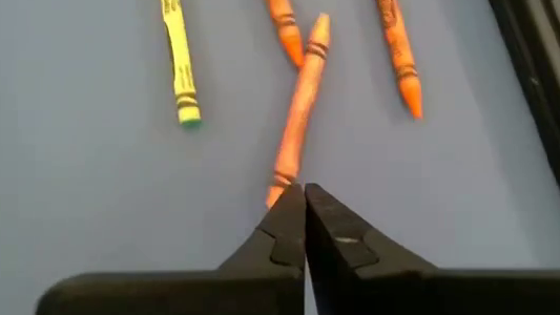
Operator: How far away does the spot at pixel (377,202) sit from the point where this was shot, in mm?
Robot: 151 mm
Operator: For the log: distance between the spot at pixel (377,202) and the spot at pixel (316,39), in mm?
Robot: 77 mm
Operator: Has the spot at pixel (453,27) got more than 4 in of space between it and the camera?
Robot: yes
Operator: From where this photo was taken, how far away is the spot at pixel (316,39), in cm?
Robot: 15 cm
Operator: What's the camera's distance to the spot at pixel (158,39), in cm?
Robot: 15 cm
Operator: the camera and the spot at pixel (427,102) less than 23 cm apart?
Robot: yes
